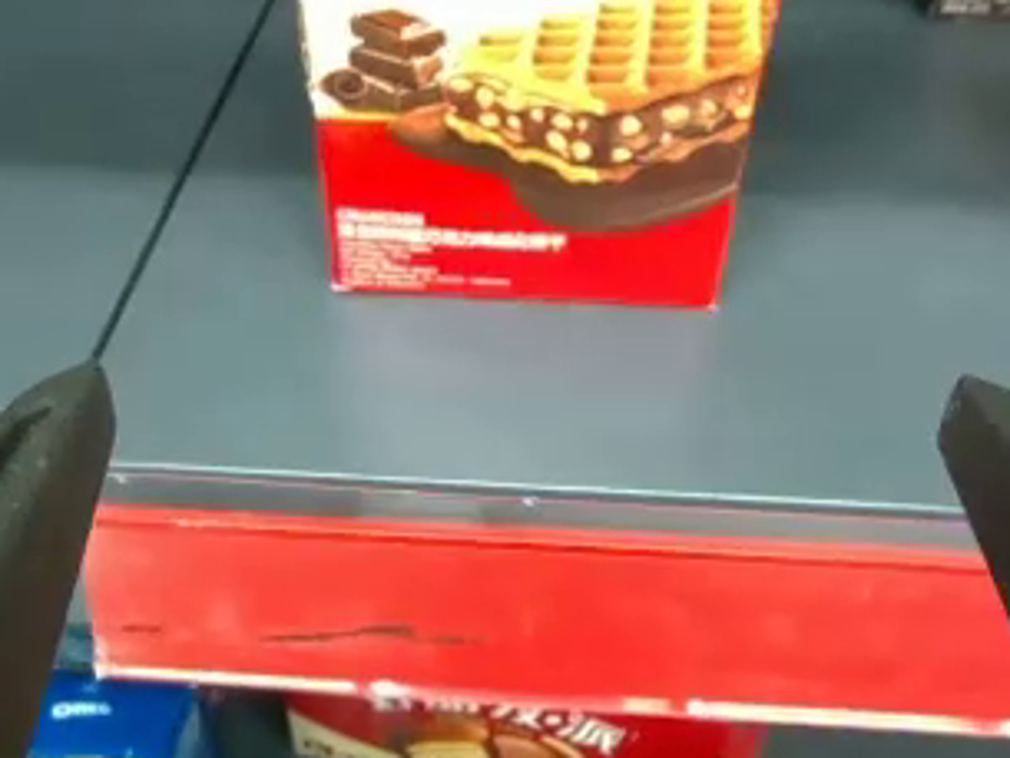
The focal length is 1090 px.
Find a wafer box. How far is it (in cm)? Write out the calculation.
Position in the image: (531, 74)
Opposite edges: (309, 76), (766, 76)
Size in the image = 766 - 309 = 457 px
True size ~ 9.6 cm
Depth = focal length * true size / size in the image = 1090 * 9.6 / 457 = 22.9 cm
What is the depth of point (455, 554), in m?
0.22
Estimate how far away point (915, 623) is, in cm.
21.8
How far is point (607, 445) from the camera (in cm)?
23.5
